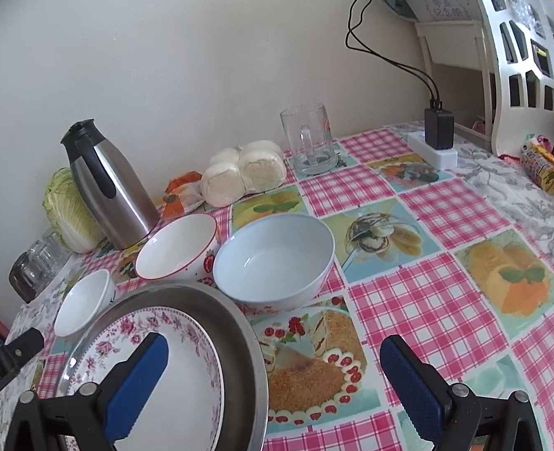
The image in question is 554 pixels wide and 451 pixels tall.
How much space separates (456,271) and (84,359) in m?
0.384

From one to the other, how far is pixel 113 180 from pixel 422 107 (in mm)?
774

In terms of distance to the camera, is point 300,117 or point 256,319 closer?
point 256,319

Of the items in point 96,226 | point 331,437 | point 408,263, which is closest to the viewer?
point 331,437

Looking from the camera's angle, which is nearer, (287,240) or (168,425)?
(168,425)

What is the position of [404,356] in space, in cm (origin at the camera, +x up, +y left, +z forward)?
(-4.7, -4.9, 7.8)

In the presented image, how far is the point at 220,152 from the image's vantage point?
1.537ft

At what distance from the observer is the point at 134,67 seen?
445 millimetres

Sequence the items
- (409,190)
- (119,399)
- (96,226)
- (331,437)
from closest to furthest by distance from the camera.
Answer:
(119,399)
(331,437)
(409,190)
(96,226)

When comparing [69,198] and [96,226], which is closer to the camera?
[69,198]

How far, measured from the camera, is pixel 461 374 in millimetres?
132

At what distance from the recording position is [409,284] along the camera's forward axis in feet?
0.709

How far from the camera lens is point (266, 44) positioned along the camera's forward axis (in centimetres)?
47.6

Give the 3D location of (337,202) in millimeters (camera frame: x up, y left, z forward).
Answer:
(33, -85, 350)

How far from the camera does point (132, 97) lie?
482 mm

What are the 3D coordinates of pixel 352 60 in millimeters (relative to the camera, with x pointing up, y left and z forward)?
(411, -183, 513)

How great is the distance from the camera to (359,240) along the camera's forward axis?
0.284 meters

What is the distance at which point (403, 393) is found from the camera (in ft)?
0.231

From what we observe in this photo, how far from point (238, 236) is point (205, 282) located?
6.1 centimetres

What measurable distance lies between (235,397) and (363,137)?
0.539 m

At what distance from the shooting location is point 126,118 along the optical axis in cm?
50.5

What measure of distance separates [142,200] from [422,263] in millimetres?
490

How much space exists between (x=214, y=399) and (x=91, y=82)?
27.44 inches
